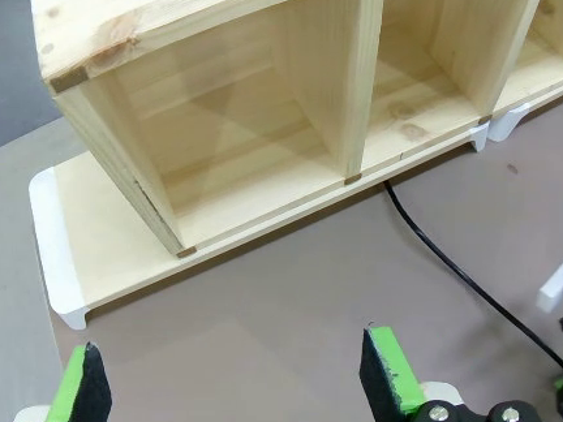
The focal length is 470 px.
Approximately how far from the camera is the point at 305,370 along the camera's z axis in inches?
18.61

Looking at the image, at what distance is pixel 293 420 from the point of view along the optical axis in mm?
451

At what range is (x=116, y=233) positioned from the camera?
515mm

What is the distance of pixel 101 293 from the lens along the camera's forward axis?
485 millimetres

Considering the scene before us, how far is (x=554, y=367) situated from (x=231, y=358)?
364mm

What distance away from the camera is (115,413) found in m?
0.46

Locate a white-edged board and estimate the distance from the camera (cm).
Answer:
(102, 242), 51.2 cm

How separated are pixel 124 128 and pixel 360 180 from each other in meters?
0.26

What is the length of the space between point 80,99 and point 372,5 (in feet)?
0.66

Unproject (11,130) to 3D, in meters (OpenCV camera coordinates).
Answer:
(-0.905, -0.273, 1.396)

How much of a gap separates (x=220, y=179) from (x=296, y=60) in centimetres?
15.6

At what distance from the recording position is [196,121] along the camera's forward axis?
545 millimetres

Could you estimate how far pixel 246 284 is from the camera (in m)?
0.52

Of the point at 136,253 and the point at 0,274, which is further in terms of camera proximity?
the point at 0,274

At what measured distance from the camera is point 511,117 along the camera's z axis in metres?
0.55

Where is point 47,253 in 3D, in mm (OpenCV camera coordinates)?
(-276, 50, 511)

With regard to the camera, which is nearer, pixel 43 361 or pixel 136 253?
pixel 136 253

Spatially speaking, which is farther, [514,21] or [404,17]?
[404,17]
